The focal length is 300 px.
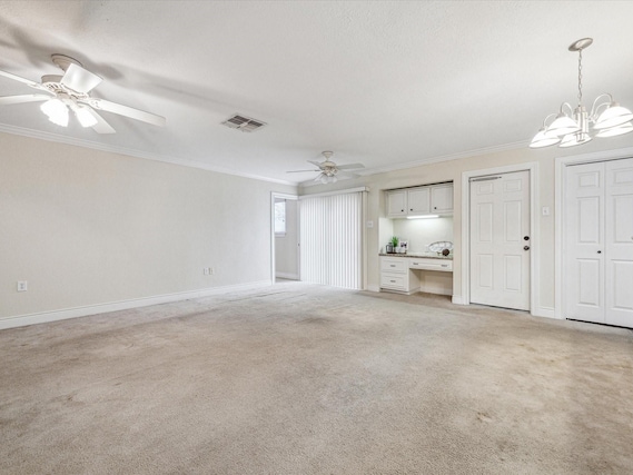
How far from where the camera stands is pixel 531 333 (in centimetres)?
337

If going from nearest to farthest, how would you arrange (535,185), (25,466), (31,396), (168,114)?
(25,466)
(31,396)
(168,114)
(535,185)

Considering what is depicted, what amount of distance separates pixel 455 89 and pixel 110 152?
4.81 metres

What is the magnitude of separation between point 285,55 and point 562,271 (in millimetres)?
4375

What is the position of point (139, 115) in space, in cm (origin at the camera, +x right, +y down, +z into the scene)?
(-161, -111, 271)

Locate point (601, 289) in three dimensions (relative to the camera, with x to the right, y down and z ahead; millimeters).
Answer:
(3610, 663, 3690)

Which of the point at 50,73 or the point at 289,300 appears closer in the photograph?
the point at 50,73

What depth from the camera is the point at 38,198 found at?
394cm

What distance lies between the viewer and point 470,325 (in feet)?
12.0

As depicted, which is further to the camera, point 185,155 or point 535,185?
point 185,155

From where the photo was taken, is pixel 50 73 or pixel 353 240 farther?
pixel 353 240

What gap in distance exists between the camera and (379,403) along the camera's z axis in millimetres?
1975

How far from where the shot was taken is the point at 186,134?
4.06 meters

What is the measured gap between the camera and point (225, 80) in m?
2.67

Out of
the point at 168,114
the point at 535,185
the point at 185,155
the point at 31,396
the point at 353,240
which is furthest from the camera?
the point at 353,240

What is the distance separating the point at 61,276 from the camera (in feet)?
13.5

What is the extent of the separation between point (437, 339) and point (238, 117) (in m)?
3.35

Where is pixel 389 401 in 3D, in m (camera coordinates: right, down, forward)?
(0.50, 1.11, 2.00)

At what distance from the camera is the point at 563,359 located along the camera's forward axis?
8.61ft

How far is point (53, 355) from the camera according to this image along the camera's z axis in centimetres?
286

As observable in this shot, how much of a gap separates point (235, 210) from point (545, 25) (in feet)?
17.8

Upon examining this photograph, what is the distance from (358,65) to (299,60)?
483 mm

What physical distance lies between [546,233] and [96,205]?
6482mm
